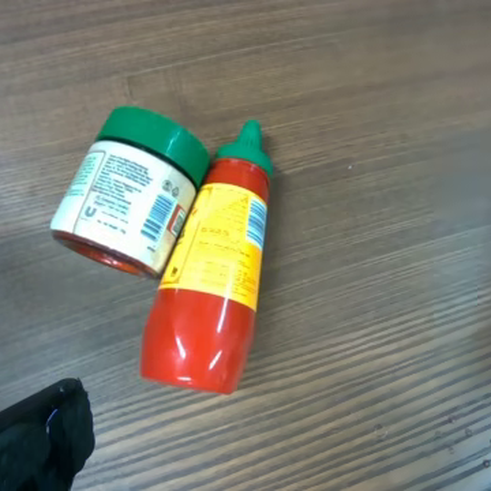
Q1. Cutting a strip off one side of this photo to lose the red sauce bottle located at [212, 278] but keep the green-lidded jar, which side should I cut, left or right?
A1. right

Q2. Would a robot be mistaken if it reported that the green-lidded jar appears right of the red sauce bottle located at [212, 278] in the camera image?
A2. yes

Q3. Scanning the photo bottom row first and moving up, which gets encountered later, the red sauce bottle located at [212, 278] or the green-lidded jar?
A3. the green-lidded jar

